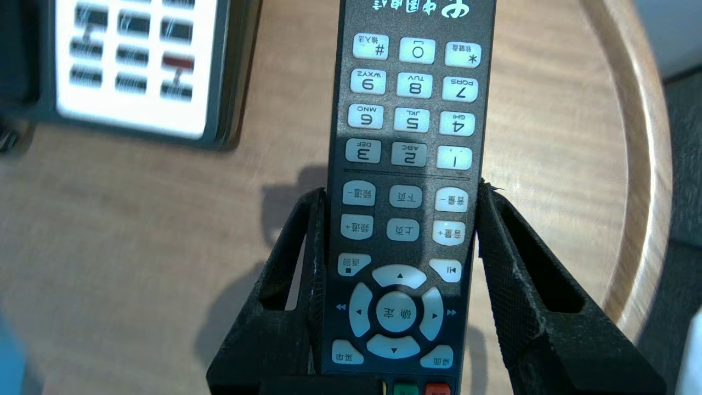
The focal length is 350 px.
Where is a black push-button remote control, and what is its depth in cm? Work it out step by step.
Position in the image: (408, 120)
Opposite edges: (328, 187), (475, 199)
Apparent size = sqrt((475 - 328)^2 + (199 - 187)^2) = 147 px
True size ≈ 4.6 cm
Depth = focal length * true size / apparent size = 350 * 4.6 / 147 = 11.0 cm
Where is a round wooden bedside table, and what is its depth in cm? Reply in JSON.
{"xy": [637, 142], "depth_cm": 18.1}
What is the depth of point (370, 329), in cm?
11.0
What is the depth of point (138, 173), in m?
0.200
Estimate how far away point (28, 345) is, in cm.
20.4
